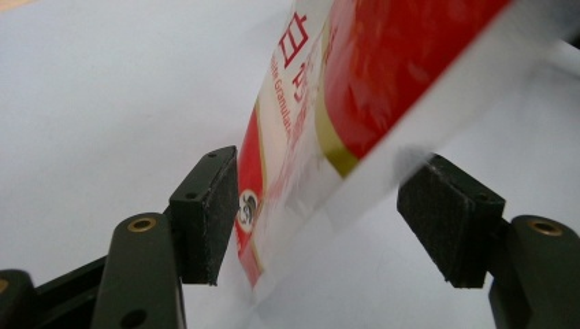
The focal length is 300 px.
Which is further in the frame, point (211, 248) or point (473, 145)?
point (473, 145)

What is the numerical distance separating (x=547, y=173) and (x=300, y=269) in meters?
0.274

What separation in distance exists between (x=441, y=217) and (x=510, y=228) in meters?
0.017

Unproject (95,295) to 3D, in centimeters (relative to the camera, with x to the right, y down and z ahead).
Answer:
(-4.2, 2.8, 6.3)

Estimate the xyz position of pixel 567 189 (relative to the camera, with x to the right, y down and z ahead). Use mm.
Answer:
(265, 24, 283)

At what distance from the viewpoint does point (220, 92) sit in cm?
24.9

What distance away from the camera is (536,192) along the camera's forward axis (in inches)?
10.70

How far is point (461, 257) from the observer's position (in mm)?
73

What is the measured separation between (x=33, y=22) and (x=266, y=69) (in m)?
0.196

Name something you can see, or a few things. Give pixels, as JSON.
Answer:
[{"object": "pouch", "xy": [322, 130]}]

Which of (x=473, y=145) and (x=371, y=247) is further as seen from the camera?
(x=473, y=145)

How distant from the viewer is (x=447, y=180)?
0.080 metres

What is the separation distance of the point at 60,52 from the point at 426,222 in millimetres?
288

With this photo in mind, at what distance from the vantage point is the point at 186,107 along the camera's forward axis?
0.233 m

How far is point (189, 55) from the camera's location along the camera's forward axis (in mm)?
265

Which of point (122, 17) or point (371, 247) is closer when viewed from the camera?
point (371, 247)

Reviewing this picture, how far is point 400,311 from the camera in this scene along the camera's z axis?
18.5 cm

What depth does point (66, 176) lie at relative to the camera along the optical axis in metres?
0.183
